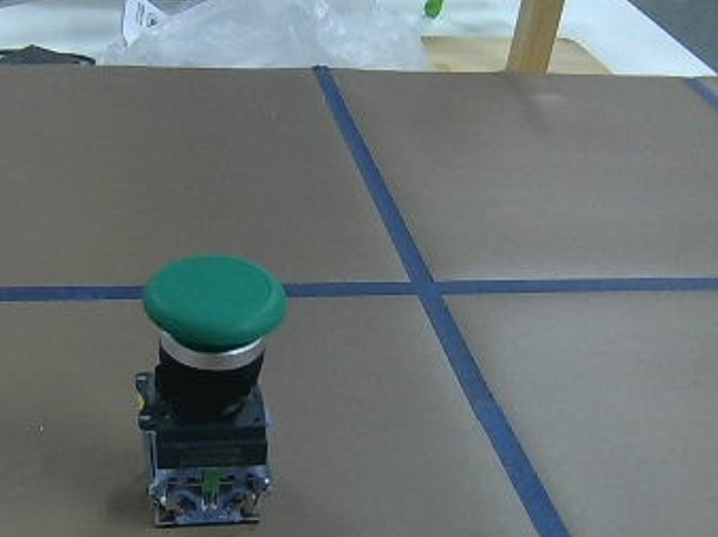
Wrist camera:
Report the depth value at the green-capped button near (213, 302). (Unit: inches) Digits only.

10.3

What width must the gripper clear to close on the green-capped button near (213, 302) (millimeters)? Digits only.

37

